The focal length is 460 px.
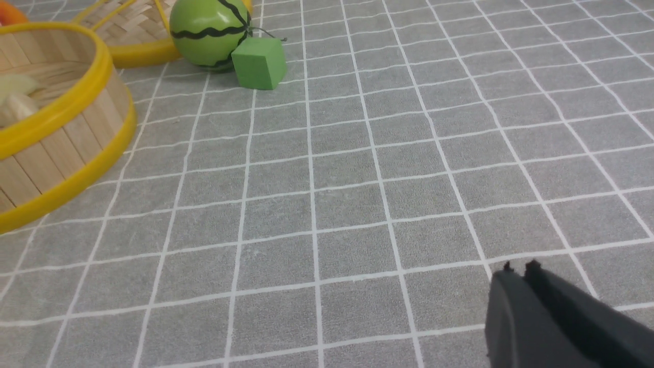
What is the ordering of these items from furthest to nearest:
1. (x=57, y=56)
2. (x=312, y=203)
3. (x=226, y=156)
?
(x=57, y=56) → (x=226, y=156) → (x=312, y=203)

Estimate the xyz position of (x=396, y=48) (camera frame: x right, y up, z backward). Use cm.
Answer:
(5.9, 14.2, -45.9)

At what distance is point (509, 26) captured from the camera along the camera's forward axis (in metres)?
0.47

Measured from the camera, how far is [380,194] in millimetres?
316

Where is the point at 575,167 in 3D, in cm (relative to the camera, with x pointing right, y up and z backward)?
(16.0, 1.7, -31.3)

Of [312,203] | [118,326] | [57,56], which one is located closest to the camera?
[118,326]

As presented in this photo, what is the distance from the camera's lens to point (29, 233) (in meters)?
0.33

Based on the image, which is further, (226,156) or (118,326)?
(226,156)

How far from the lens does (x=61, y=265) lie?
11.86 inches

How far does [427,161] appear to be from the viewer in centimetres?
33.5

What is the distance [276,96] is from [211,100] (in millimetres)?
61

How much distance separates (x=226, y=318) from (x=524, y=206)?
7.61 inches

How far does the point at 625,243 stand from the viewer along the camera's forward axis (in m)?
0.27

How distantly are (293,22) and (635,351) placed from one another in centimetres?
51.2

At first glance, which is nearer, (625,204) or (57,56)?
(625,204)

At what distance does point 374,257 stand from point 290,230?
5.9 cm

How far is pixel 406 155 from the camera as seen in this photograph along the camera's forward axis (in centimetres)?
34.3

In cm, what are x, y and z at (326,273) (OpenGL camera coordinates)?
(-0.6, -4.8, -27.4)

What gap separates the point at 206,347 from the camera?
0.25 meters

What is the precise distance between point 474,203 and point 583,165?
0.08m

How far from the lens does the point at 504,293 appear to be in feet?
0.32

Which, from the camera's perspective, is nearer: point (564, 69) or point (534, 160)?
point (534, 160)

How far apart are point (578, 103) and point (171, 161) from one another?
1.053 ft
